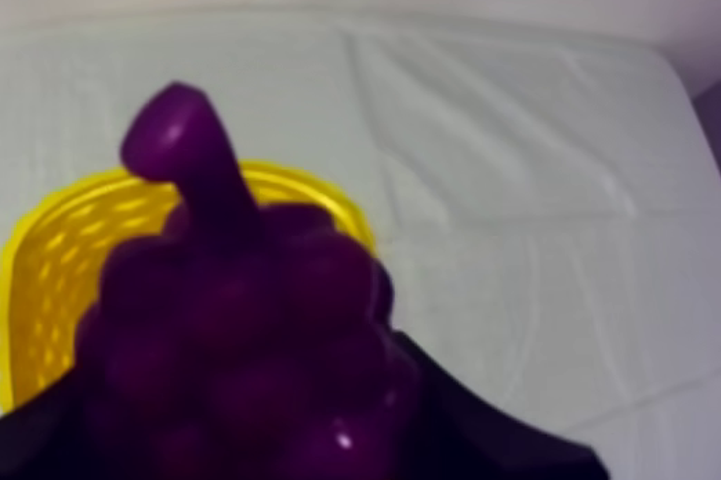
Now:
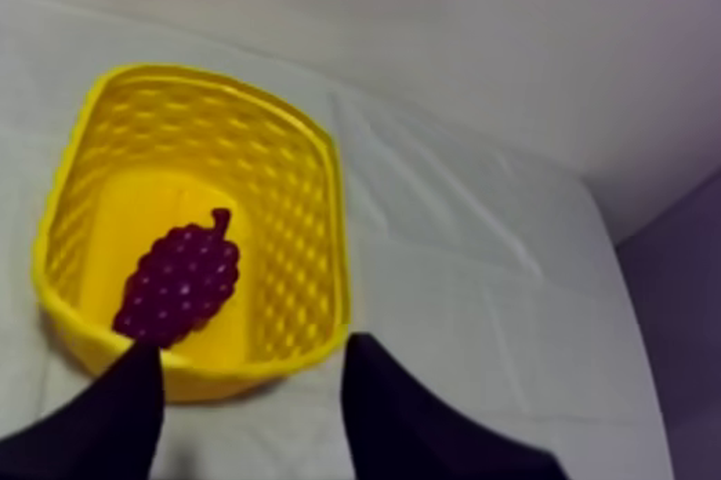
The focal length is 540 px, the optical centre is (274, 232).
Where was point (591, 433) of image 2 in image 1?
[697, 395]
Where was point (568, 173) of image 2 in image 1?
[641, 44]
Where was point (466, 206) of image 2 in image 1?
[537, 146]
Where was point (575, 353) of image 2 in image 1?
[677, 301]
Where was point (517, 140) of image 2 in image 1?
[579, 21]
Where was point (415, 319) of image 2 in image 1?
[496, 338]
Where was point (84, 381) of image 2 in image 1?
out of view
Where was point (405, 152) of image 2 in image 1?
[451, 94]
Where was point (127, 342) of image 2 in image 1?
out of view
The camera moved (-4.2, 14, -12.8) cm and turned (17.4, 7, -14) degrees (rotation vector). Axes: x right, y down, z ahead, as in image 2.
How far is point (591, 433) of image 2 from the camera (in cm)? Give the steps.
In image 1: (697, 395)
Lens distortion: too large to triangulate
Depth ≈ 47.4 cm
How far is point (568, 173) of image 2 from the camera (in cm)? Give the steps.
In image 1: (641, 44)
Lens distortion: too large to triangulate
Depth ≈ 73.9 cm
